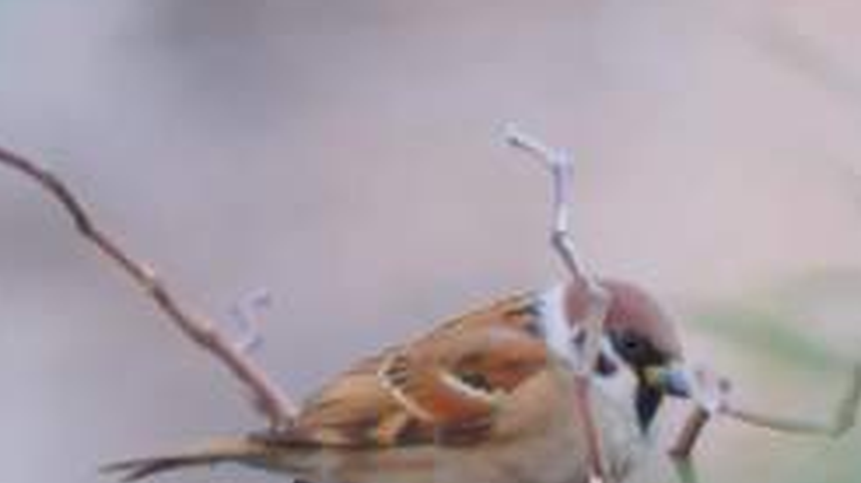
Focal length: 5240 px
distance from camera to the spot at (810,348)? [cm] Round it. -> 69 centimetres or so.
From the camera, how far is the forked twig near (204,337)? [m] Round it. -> The depth is 0.97 metres.
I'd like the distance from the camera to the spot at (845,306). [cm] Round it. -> The camera is 70 centimetres from the spot at (845,306).
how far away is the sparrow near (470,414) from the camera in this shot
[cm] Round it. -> 128 centimetres.
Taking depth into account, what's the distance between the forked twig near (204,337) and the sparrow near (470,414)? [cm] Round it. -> Just about 31 centimetres.
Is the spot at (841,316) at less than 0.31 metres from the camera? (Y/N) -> N
